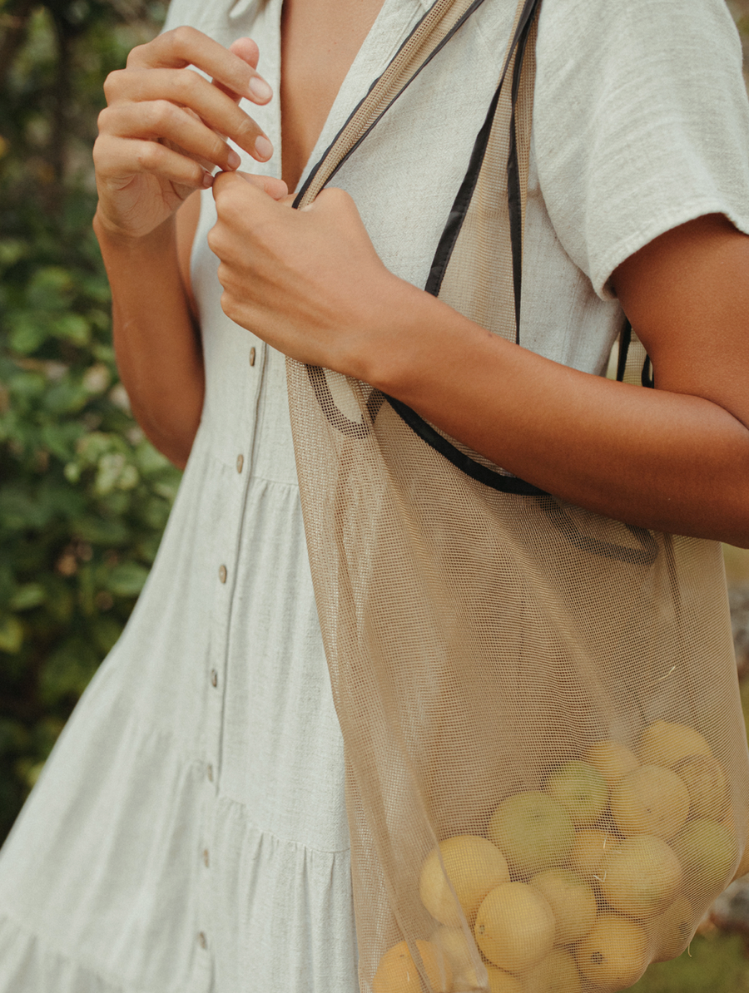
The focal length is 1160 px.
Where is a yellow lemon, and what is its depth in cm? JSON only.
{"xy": [463, 875], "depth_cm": 65.3}
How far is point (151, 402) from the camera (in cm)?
96.5
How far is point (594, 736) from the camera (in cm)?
68.0
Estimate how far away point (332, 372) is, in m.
0.688
